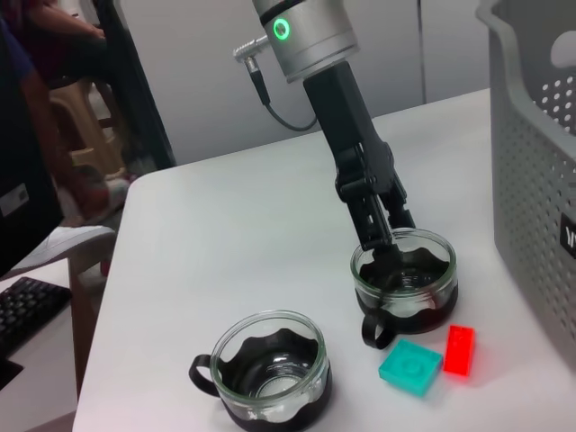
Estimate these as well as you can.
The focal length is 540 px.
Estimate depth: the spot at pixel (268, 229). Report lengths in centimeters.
54.2
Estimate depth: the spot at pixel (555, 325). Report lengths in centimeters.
34.9
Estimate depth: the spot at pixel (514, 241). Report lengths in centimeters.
38.8
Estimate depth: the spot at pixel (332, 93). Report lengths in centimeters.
35.6
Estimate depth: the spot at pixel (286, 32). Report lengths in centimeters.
34.8
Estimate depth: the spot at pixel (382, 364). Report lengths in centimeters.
36.4
